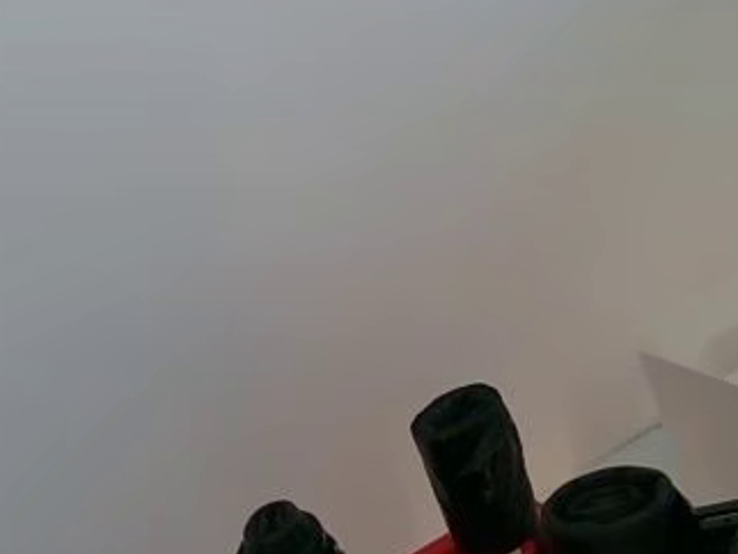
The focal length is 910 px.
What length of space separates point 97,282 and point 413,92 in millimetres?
206

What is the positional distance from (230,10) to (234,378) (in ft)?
0.645

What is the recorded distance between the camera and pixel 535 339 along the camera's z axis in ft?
1.941

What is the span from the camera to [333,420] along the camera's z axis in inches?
21.16

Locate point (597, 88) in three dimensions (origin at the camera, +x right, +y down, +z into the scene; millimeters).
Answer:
(149, -123, 585)

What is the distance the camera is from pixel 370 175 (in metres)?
0.527

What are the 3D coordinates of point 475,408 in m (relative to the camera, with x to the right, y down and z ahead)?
(0.047, 0.058, 0.392)

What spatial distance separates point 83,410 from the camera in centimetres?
47.7

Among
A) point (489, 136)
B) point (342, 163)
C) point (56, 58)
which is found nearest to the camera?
point (56, 58)

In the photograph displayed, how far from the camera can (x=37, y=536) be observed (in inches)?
18.68

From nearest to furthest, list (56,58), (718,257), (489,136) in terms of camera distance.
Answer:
(56,58)
(489,136)
(718,257)

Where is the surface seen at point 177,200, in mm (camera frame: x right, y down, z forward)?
(-99, -39, 484)

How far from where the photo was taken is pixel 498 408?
39.2cm

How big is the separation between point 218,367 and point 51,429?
90 millimetres

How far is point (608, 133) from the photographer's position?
23.40 inches

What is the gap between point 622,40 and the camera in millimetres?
589

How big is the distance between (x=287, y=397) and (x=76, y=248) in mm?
142

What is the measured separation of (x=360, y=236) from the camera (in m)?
0.530

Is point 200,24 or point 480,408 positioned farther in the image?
point 200,24

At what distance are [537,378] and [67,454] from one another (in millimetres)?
295

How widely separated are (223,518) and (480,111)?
0.932 ft

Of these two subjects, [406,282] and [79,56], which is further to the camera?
[406,282]

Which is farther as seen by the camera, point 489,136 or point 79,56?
point 489,136
